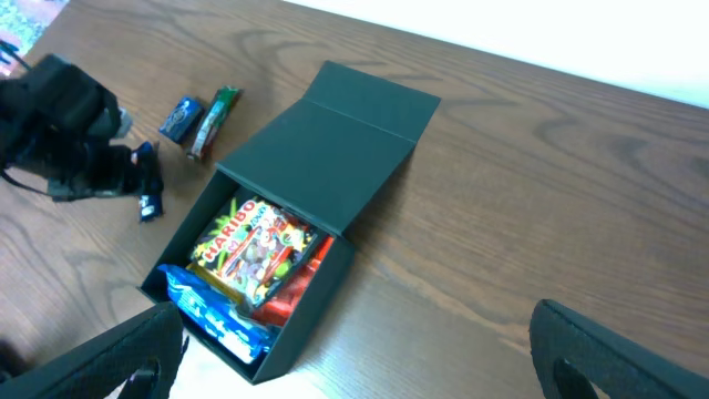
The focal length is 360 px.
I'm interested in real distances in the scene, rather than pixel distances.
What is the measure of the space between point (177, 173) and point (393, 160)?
357 mm

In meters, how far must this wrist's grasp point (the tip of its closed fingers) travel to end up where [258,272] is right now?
0.350

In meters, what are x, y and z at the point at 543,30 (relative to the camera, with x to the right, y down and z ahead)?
(0.242, -0.210, 0.448)

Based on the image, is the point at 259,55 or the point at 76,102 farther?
the point at 259,55

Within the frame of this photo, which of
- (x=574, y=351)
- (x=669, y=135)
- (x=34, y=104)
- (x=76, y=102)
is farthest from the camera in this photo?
(x=669, y=135)

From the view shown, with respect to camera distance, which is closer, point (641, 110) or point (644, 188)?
point (644, 188)

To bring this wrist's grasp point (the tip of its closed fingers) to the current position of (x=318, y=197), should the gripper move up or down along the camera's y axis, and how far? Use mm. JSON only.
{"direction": "up", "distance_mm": 35}

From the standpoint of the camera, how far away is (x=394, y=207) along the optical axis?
0.475 metres

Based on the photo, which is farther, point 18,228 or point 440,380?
point 18,228

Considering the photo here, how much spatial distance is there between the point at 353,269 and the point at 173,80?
49.3 cm

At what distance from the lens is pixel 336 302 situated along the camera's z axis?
45.4cm

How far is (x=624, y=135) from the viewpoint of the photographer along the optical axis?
432 mm

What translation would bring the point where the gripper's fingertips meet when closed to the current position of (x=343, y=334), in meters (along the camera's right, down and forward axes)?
(-0.008, 0.132, 0.345)

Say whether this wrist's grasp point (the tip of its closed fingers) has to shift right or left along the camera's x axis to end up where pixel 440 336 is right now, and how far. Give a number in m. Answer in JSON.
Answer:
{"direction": "right", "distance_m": 0.103}

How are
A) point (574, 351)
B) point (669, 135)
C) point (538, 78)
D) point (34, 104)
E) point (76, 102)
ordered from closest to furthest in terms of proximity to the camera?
point (574, 351) → point (34, 104) → point (76, 102) → point (669, 135) → point (538, 78)

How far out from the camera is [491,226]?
17.20 inches

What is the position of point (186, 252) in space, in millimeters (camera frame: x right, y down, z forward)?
(-220, 73, 479)

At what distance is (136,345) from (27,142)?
419mm

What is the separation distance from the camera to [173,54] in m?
0.680

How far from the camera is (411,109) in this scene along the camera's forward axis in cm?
51.3

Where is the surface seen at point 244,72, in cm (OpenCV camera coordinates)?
(-18.5, -21.6, 62.0)

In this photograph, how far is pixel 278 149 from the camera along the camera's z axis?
19.12 inches

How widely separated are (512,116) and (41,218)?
792mm

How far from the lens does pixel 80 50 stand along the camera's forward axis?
2.490ft

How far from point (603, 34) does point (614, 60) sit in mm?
41

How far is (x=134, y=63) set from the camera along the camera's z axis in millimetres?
701

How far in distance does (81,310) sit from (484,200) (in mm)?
615
